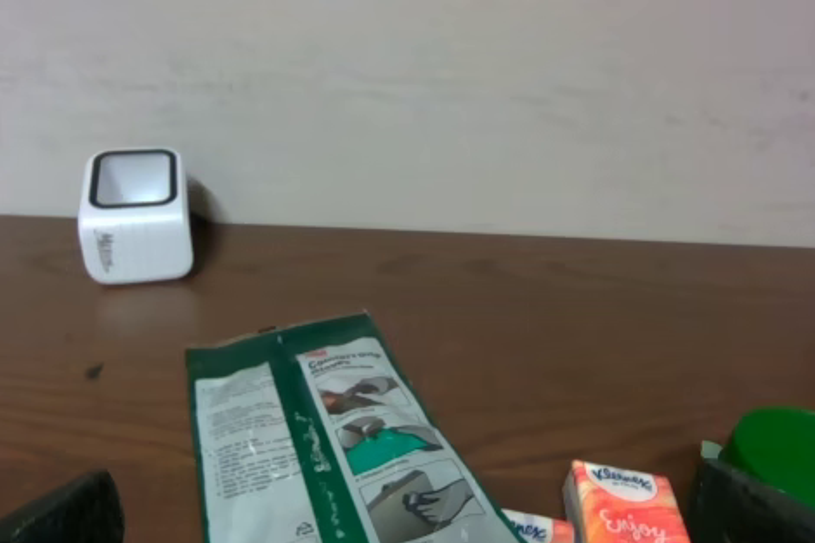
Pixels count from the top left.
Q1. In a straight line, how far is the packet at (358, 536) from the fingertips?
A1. 171 millimeters

